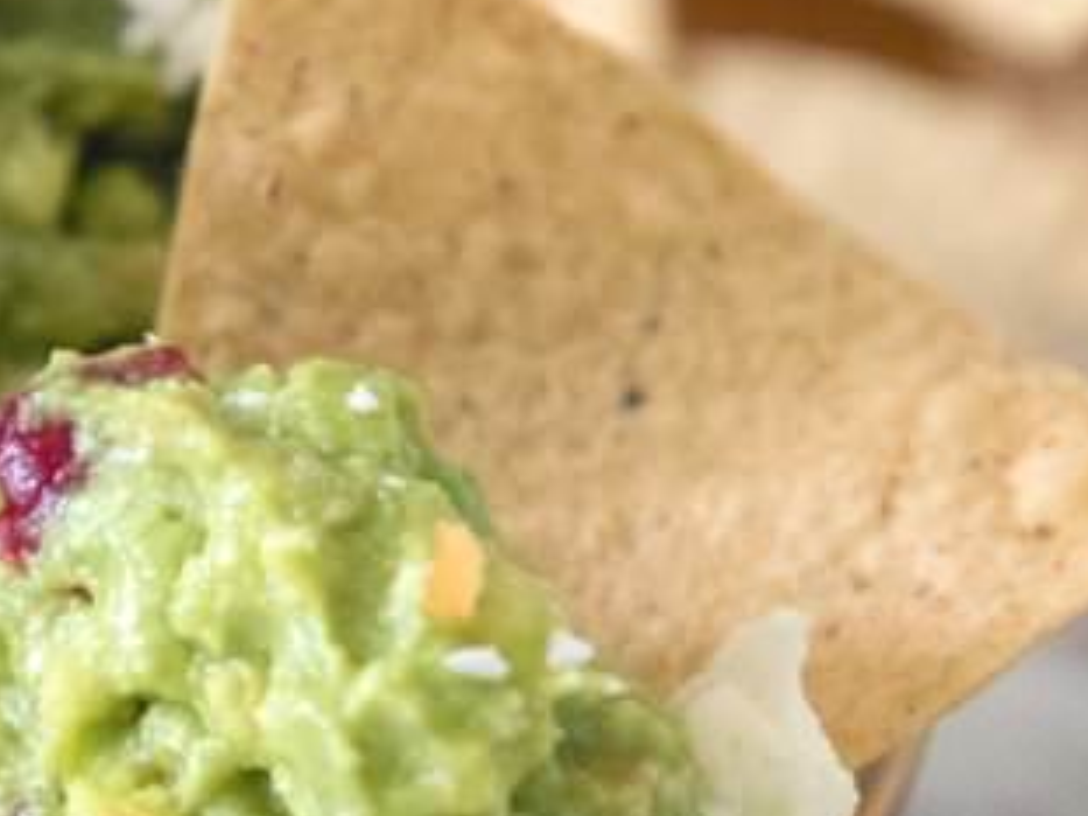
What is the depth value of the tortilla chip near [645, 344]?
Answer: The camera is 284 millimetres from the tortilla chip near [645, 344].
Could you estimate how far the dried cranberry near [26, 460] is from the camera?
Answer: Close to 250 millimetres.
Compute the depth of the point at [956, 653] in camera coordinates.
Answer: Around 267 millimetres.
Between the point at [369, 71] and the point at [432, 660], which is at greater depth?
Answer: The point at [369, 71] is the farther one.
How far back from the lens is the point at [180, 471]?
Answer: It's 246 millimetres away.
